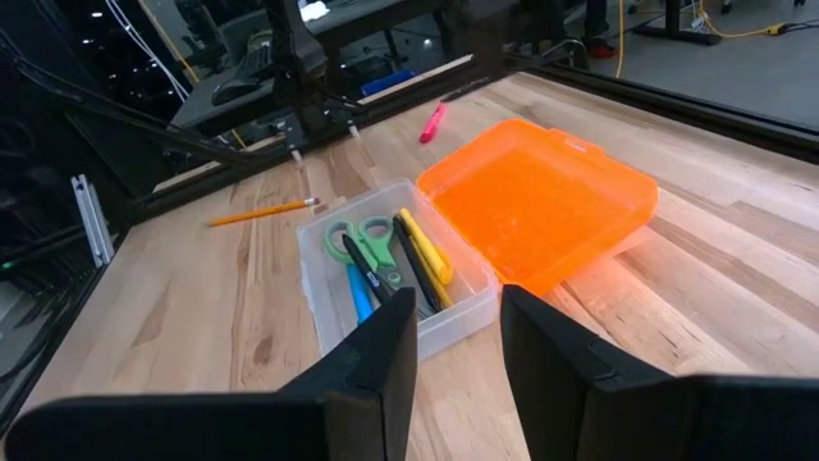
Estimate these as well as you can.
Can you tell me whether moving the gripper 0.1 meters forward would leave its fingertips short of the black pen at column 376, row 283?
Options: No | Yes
Yes
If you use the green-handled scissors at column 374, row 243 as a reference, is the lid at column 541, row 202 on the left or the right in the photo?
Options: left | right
right
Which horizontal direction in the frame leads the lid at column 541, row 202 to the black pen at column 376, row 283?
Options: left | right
left
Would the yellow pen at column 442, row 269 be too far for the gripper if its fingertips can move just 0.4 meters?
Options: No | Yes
No
